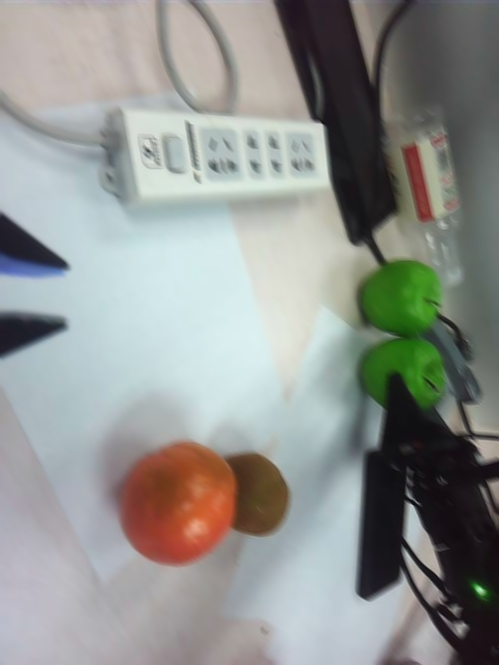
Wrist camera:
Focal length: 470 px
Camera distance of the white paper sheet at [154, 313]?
about 0.345 m

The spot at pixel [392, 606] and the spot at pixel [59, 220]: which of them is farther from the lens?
the spot at pixel [392, 606]

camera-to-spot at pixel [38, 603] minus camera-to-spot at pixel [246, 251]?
about -0.103 m

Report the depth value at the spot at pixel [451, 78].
about 0.492 m

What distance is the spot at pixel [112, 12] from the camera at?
about 0.313 m

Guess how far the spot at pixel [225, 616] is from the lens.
about 0.406 m

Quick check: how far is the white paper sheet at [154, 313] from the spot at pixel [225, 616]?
about 0.268 m

